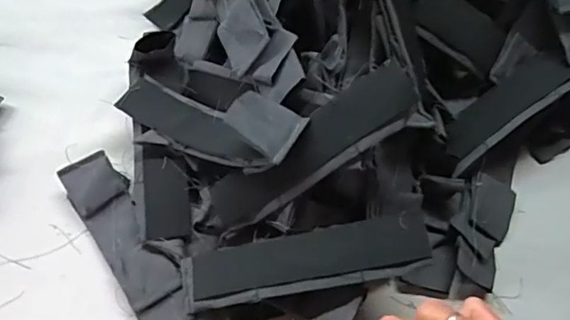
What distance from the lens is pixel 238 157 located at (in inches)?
16.02

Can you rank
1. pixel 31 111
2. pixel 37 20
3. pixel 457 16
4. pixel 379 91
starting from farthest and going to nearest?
pixel 37 20, pixel 31 111, pixel 457 16, pixel 379 91

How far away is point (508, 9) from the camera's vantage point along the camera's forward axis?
19.36 inches

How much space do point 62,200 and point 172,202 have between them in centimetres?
11.1

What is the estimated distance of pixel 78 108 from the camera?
1.737 feet

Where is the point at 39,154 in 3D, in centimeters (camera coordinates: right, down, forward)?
(-23.5, -0.5, 50.2)

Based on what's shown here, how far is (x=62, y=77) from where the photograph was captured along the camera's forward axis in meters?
0.55

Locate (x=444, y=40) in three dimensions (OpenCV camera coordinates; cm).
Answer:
(13.9, -10.3, 46.1)

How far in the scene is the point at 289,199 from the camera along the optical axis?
407mm

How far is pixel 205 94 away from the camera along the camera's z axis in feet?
1.59

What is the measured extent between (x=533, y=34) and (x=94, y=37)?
451mm

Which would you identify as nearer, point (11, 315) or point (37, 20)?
point (11, 315)

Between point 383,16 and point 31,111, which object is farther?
point 31,111

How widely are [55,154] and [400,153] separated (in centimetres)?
32.3

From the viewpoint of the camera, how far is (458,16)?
1.507ft

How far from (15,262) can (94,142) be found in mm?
133

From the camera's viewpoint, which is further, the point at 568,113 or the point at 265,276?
the point at 568,113

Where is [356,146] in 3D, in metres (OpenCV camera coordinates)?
(0.051, -0.009, 0.370)

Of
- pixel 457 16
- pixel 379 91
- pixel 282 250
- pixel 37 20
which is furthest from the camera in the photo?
pixel 37 20

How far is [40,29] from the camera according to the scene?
583 mm

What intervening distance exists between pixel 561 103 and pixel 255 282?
0.31 metres

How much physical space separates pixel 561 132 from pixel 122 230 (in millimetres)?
418

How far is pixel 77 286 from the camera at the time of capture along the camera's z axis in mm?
435
